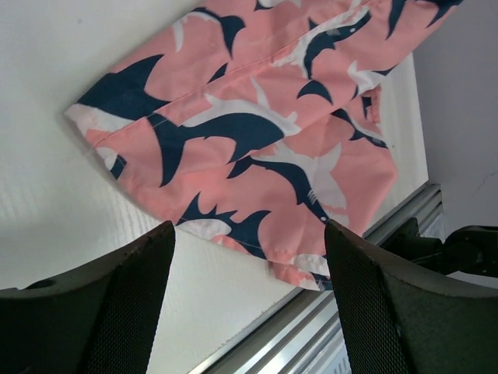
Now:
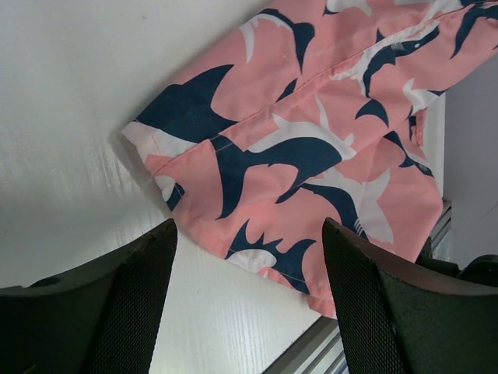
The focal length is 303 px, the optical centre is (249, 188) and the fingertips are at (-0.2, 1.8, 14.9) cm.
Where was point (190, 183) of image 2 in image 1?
[130, 154]
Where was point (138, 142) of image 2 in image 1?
[77, 118]
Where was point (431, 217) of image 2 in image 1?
[384, 184]
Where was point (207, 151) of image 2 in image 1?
[144, 127]
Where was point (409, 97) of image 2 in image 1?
[355, 78]
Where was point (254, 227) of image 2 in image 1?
[206, 199]
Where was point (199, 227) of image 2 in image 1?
[144, 194]
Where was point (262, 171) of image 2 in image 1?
[199, 143]
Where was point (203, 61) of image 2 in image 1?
[136, 53]
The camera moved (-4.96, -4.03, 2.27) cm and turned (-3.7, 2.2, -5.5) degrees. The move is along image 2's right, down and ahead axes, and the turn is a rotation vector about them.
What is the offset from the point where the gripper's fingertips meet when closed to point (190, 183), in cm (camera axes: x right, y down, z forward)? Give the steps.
In image 1: (130, 154)
Lens distortion: small
Without the rotation = (130, 154) rotated by (3.7, -2.2, 5.5) degrees = (120, 121)
Parallax in x = 120 − 190 = -70 px
Pixels from centre = 120 − 249 = -129 px
Depth = (focal length × move right − pixels from centre × move ahead) / parallax = (303 × (-4.96) − (-129) × 2.27) / (-70) = (-1502.88 − (-292.83)) / (-70) = -1210.05 / (-70) = 17.3 cm
Right of the camera = (x − centre x) × depth / focal length = (190 − 249) × 17.3 / 303 = -3.4 cm
Down from the camera = (y − centre y) × depth / focal length = (183 − 188) × 17.3 / 303 = -0.3 cm
Offset = (right, down, depth) − fingertips = (-3.4, -0.3, 17.3) − (-0.2, 1.8, 14.9) = (-3.2, -2.1, 2.4) cm
Between the fingers? no
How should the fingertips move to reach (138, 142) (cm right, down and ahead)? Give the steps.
In image 1: (77, 118)
Lens distortion: small
Without the rotation = (77, 118) rotated by (3.7, -2.2, 5.5) degrees = (67, 78)
Parallax in x = 67 − 138 = -71 px
Pixels from centre = 67 − 249 = -182 px
Depth = (focal length × move right − pixels from centre × move ahead) / parallax = (303 × (-4.96) − (-182) × 2.27) / (-71) = (-1502.88 − (-413.14)) / (-71) = -1089.74 / (-71) = 15.3 cm
Right of the camera = (x − centre x) × depth / focal length = (138 − 249) × 15.3 / 303 = -5.6 cm
Down from the camera = (y − centre y) × depth / focal length = (142 − 188) × 15.3 / 303 = -2.3 cm
Offset = (right, down, depth) − fingertips = (-5.6, -2.3, 15.3) − (-0.2, 1.8, 14.9) = (-5.4, -4.1, 0.4) cm
Between the fingers? no
